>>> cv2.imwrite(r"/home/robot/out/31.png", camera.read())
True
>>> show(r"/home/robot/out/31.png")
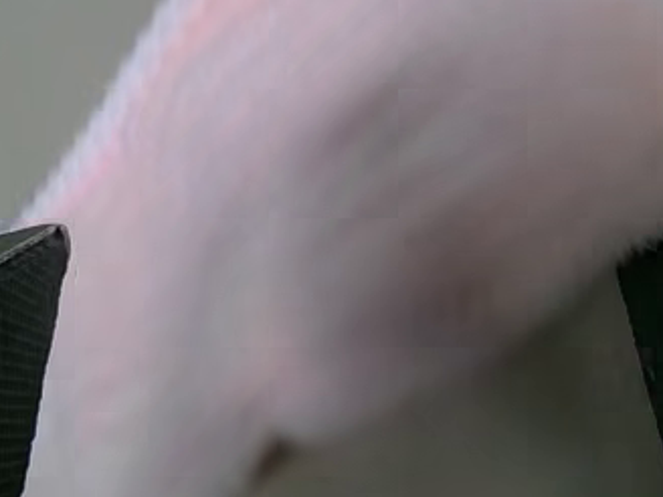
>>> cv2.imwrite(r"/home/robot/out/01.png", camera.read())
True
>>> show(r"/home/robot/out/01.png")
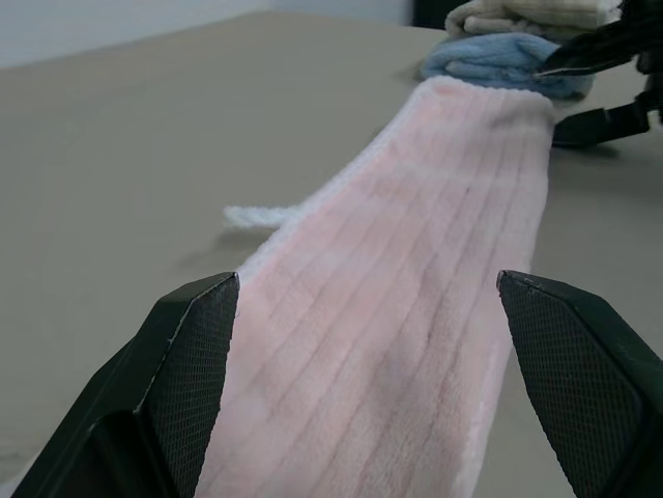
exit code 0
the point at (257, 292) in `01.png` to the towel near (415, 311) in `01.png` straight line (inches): 2.7
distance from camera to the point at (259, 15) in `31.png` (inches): 5.9
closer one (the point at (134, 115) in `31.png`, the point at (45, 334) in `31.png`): point at (45, 334) in `31.png`
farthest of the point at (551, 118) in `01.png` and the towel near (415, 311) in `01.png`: point at (551, 118) in `01.png`
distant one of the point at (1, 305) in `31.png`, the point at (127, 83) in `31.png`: point at (127, 83) in `31.png`
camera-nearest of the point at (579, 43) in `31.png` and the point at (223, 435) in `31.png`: point at (579, 43) in `31.png`
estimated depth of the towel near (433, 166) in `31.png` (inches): 3.8
